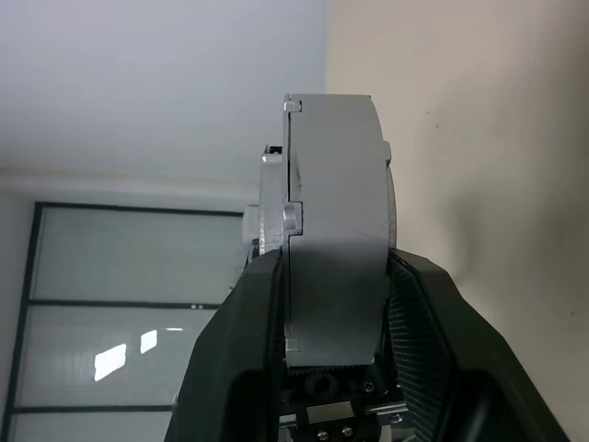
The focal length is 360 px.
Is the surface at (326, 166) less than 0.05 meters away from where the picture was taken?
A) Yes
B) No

B

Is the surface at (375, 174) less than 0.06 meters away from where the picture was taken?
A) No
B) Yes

A

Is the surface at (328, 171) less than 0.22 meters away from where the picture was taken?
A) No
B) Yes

B

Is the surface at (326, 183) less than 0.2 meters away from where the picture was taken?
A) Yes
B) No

A

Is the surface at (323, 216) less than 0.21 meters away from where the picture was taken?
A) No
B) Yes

B

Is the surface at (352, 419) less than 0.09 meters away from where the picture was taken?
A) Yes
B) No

B

